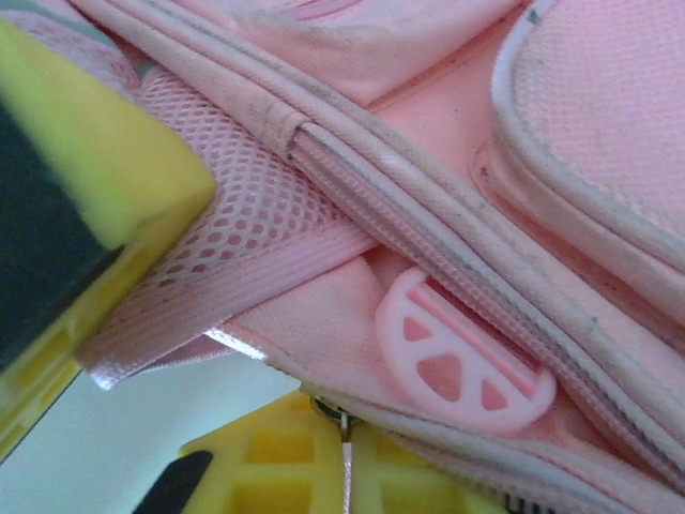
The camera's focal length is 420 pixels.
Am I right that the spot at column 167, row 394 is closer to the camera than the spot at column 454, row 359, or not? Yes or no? No.
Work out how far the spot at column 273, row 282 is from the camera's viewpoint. 7.6 cm.
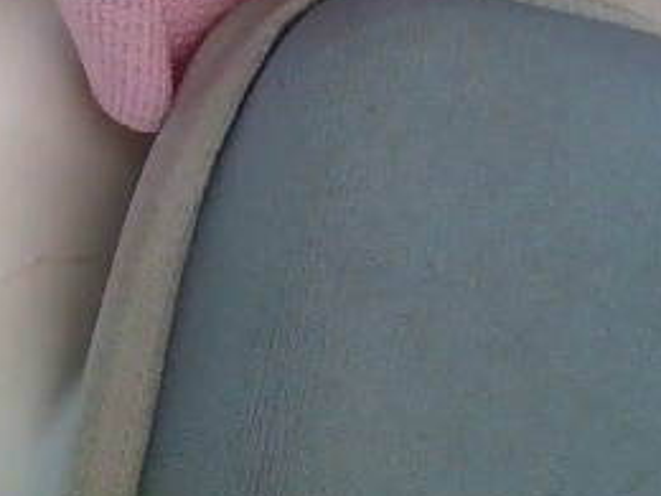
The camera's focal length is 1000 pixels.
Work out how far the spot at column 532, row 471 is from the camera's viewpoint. 10.8 cm.
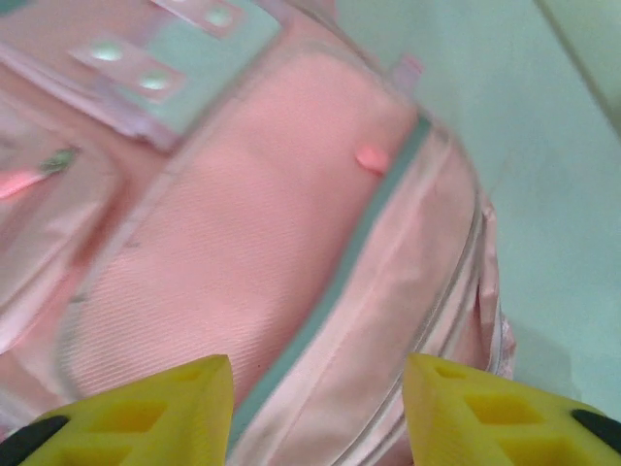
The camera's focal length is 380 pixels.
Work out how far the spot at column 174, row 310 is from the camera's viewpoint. 17.5 cm.
